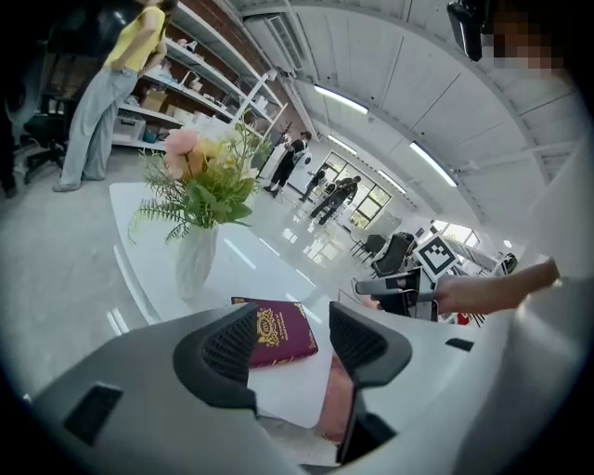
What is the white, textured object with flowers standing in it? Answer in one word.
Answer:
Vase
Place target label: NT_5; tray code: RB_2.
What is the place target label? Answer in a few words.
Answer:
NT_5
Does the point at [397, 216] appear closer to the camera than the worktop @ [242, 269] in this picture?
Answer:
no
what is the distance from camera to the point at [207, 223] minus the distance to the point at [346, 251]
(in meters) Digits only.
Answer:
-3.15
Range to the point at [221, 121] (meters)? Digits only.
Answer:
1.45
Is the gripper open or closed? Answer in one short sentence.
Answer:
The gripper is open.
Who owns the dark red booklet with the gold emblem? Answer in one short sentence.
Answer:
I can't tell from the photo who owns it.
